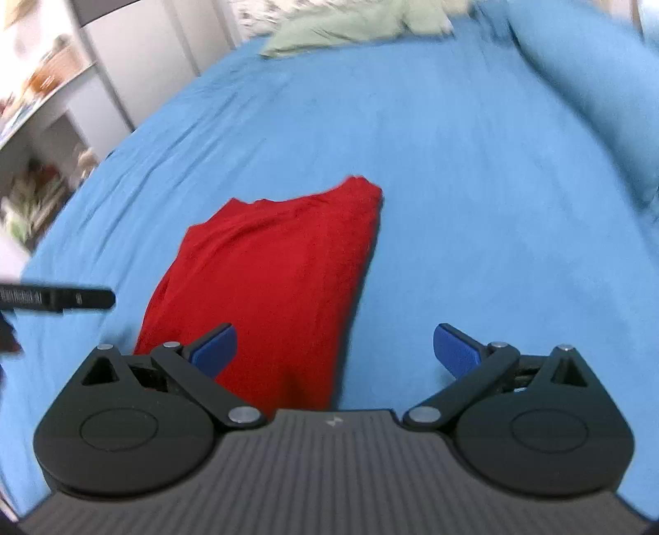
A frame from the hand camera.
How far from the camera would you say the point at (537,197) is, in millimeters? 262 millimeters.
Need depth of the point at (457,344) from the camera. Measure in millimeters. 103 millimeters.
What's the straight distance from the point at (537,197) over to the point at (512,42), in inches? 26.9 inches.
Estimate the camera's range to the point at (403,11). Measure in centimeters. 67.6 centimeters.
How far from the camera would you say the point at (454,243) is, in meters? 0.250 meters.
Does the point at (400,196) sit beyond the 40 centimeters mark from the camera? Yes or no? No.
